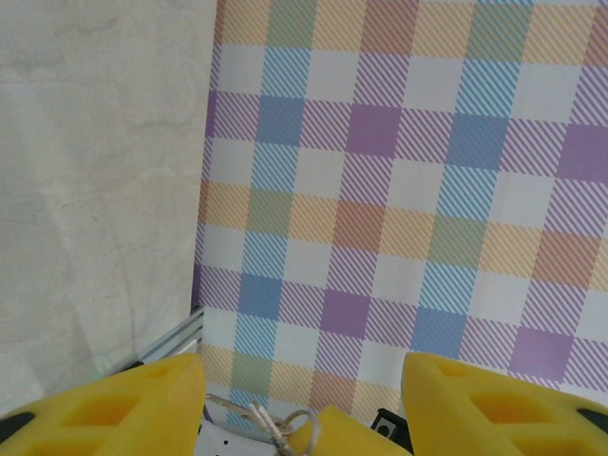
Query: Compute the depth of point (502, 180) in camera coordinates. Reply in plain English.
Result: Its depth is about 63.5 cm.
Query: Compute the depth of point (190, 106) in camera coordinates. Reply in plain English.
Result: Its depth is about 61.2 cm.
Query: Compute the depth of point (154, 89) in camera coordinates. Reply in plain English.
Result: Its depth is about 51.4 cm.
Query: Compute the depth of point (421, 362) in camera coordinates. Reply in plain English.
Result: Its depth is about 8.3 cm.
Query: Compute the depth of point (394, 328) in camera coordinates. Reply in plain English.
Result: Its depth is about 71.5 cm.
